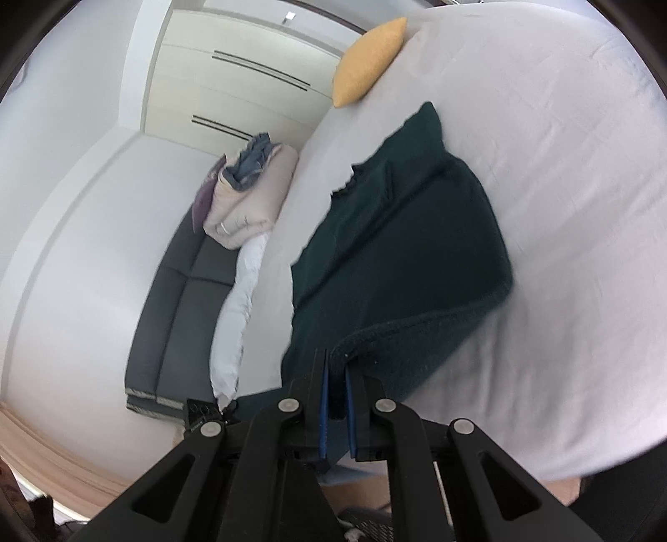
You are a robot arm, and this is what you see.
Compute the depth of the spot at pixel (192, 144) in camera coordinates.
2134 millimeters
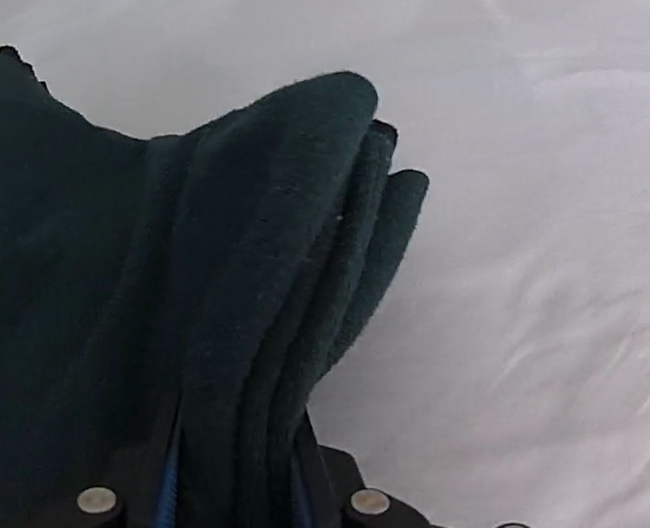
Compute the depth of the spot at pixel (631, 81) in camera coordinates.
339 millimeters
